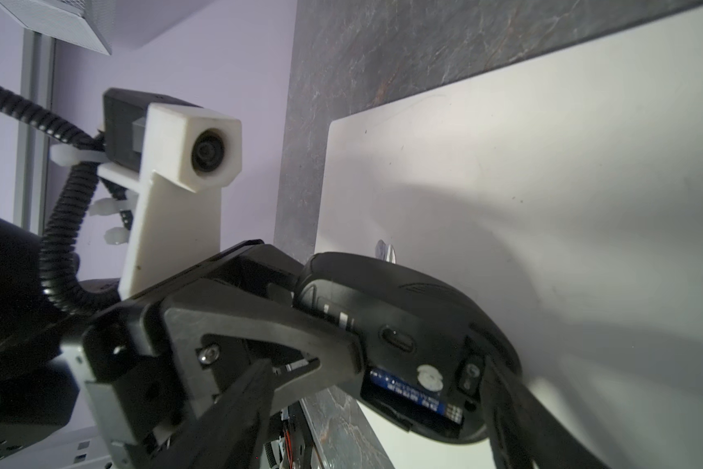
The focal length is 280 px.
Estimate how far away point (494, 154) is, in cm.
12.2
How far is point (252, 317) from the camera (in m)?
0.11
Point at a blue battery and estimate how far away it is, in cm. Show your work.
Position in the image: (382, 378)
Endpoints: (369, 372), (462, 416)
Apparent size = sqrt((462 - 369)^2 + (416 - 372)^2) = 103 px
Physical size ≈ 3.6 cm
Depth = focal length * physical size / apparent size = 280 * 3.6 / 103 = 9.8 cm
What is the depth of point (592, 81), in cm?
9.2
